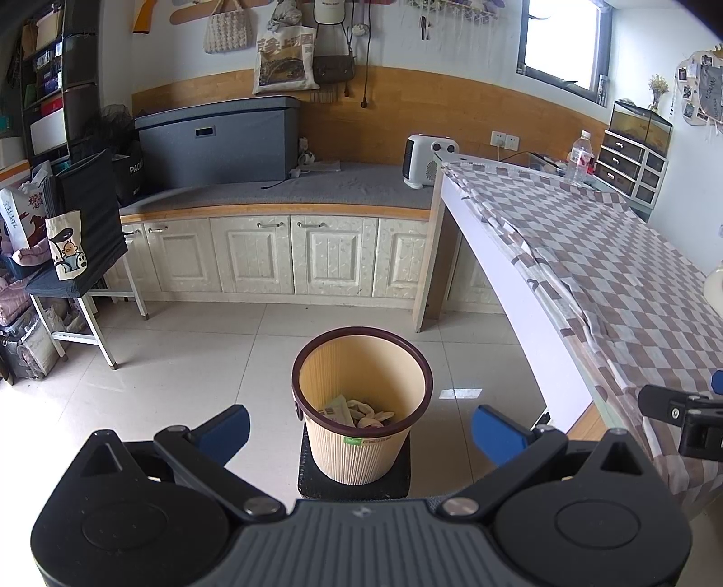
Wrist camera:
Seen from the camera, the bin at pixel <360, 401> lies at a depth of 31.8 inches.
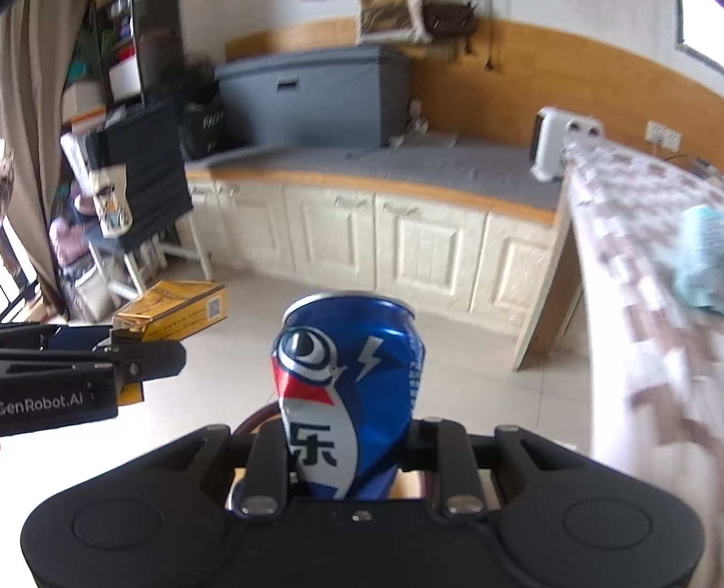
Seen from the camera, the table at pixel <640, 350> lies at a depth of 6.5 inches.
